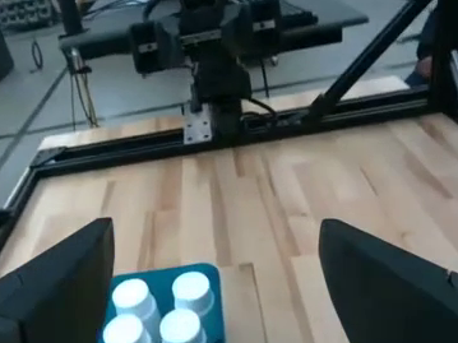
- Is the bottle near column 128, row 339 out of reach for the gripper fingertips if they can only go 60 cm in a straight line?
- No
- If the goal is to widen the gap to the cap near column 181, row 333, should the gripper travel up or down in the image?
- Up
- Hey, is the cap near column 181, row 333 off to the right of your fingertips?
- No
